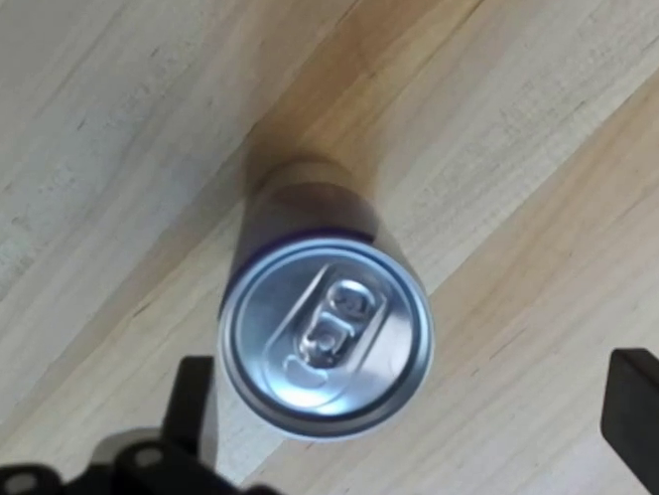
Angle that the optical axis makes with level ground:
76 degrees
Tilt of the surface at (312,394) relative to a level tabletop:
4 degrees
